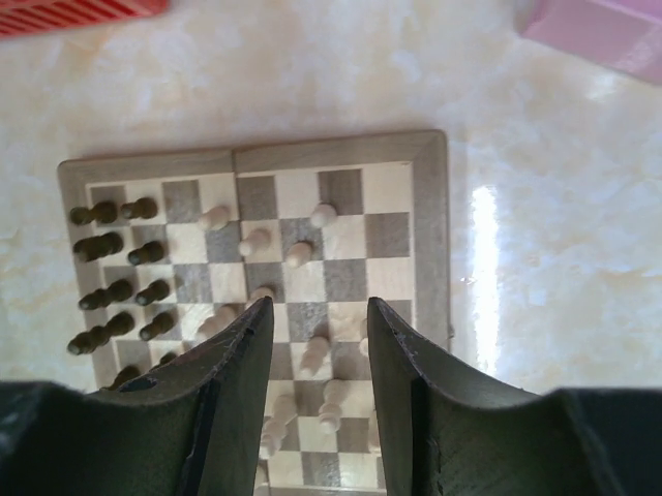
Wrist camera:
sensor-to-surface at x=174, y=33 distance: 0.30 meters
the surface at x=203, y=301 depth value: 0.31 meters
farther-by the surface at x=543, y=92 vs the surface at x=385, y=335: 0.16 meters
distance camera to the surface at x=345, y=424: 0.31 meters
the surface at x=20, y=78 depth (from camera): 0.32 meters
